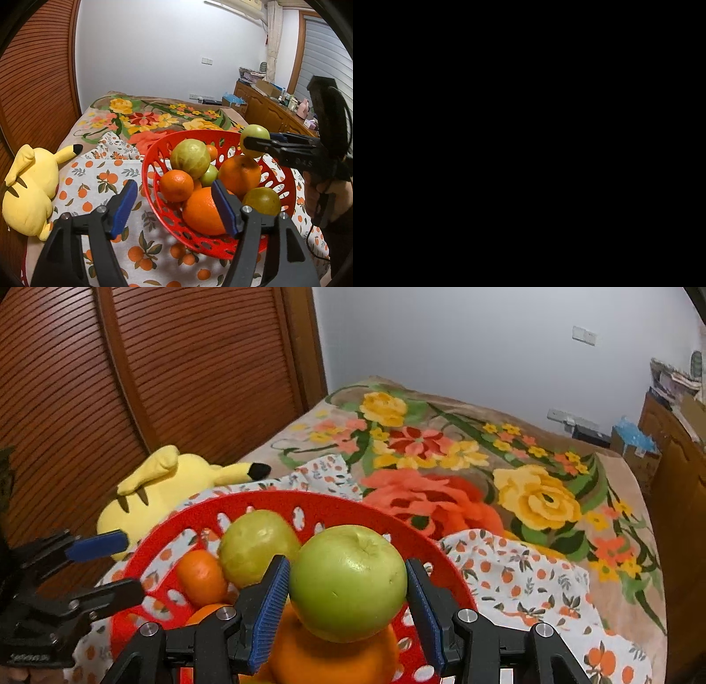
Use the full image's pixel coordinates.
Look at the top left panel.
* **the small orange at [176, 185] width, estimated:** 4.4 cm.
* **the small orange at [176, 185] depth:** 16.3 cm.
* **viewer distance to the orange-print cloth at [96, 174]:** 25.0 cm.
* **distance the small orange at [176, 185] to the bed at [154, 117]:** 91.3 cm.
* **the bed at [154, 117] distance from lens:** 101.9 cm.
